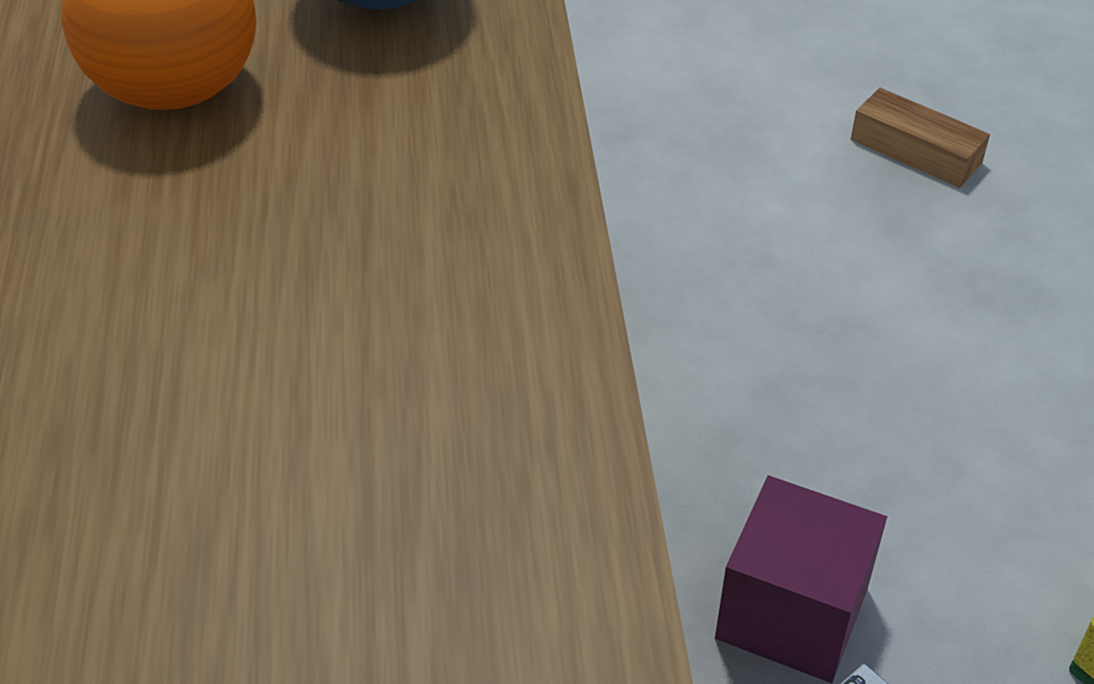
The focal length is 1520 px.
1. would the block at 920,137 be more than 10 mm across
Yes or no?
yes
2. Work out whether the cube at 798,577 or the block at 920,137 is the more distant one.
the block
